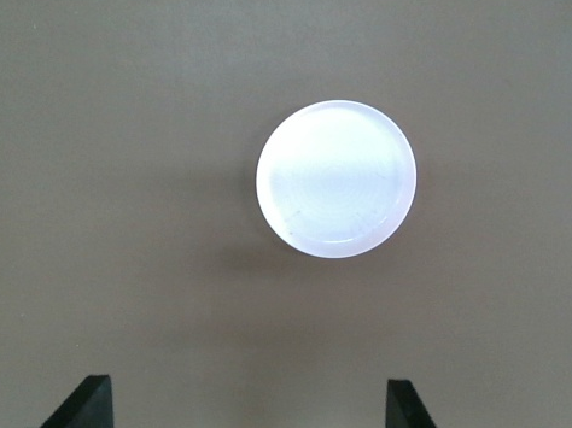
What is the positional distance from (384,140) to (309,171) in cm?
9.3

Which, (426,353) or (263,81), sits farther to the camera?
(426,353)

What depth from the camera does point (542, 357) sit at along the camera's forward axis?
62.0 centimetres

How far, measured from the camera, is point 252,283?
0.587 m

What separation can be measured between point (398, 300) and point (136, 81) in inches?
16.26

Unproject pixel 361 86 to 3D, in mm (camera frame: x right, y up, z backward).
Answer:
(86, 145, -532)

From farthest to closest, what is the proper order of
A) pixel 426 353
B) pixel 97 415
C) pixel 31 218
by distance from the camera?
pixel 426 353
pixel 31 218
pixel 97 415

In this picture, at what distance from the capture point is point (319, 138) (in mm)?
539

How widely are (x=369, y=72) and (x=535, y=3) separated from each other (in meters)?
0.196

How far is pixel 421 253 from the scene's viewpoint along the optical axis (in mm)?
583

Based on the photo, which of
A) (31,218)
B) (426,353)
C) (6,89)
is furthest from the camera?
(426,353)

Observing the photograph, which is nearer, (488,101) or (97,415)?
(97,415)

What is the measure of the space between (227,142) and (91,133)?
15.8 cm

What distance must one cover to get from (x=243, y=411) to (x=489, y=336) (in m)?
0.345

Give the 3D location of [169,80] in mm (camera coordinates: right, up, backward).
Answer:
(-131, 151, -526)

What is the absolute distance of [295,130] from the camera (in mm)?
534

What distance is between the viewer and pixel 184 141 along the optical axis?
54.3 centimetres

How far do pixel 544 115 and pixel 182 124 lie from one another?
1.383 feet

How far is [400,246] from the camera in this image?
0.580 m

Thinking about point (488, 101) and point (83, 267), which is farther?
point (83, 267)

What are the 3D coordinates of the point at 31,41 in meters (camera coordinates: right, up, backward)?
(-0.280, 0.191, -0.513)

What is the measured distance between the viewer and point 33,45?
0.513m

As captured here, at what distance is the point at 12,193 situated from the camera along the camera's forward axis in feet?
1.813
